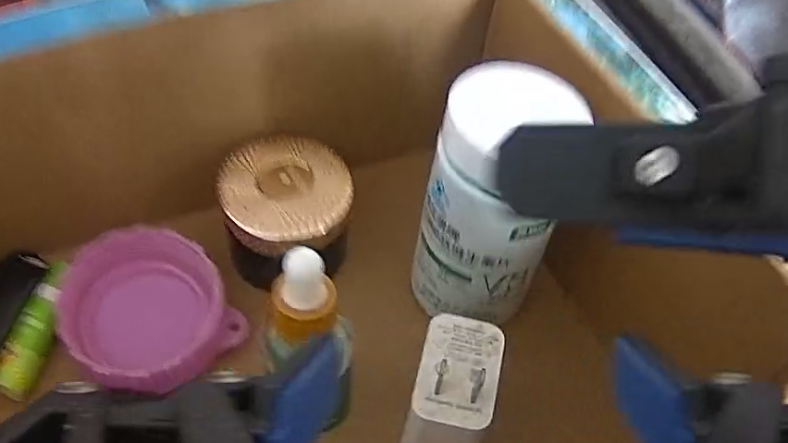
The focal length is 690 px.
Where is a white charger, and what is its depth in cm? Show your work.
Location: (455, 390)
Endpoints: (414, 385), (495, 405)
Size in pixels = √((495 - 414)² + (405 - 385)²) = 83 px
Actual size ≈ 2.8 cm
Distance from the camera = focal length × actual size / size in pixels = 690 × 2.8 / 83 = 23.3 cm
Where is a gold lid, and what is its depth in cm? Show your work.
Location: (285, 201)
Endpoints: (221, 208), (350, 177)
Size in pixels = √((350 - 221)² + (208 - 177)²) = 133 px
Actual size ≈ 5.5 cm
Distance from the camera = focal length × actual size / size in pixels = 690 × 5.5 / 133 = 28.5 cm
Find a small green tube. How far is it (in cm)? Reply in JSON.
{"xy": [30, 340], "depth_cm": 23.1}
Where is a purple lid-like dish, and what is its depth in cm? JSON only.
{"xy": [142, 308], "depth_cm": 26.0}
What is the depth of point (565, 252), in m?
0.31
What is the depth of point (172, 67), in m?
0.25
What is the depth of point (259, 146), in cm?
28.6
